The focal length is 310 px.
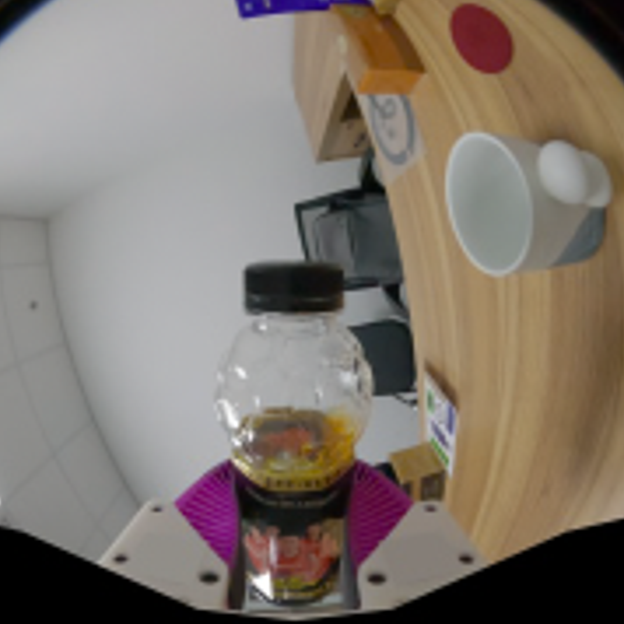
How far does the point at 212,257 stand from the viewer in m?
1.616

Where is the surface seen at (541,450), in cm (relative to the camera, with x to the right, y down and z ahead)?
(23.5, 13.0, 21.5)

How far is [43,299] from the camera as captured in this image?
1.458 m

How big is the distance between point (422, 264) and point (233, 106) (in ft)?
4.534

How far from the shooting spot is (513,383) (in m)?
0.273

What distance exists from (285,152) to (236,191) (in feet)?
1.148

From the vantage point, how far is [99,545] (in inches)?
46.36

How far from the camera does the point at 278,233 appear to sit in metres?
1.614

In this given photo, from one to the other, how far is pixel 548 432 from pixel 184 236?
5.780ft

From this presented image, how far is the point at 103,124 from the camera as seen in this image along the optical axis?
0.925m

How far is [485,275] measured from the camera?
0.303 metres

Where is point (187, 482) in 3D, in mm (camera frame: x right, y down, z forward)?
(-890, 1206, 1820)

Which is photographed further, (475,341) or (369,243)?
(369,243)

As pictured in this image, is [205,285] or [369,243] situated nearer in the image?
[369,243]

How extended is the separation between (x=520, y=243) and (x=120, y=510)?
2.630 m

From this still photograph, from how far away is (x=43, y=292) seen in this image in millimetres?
1466

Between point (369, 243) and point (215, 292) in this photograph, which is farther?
point (215, 292)
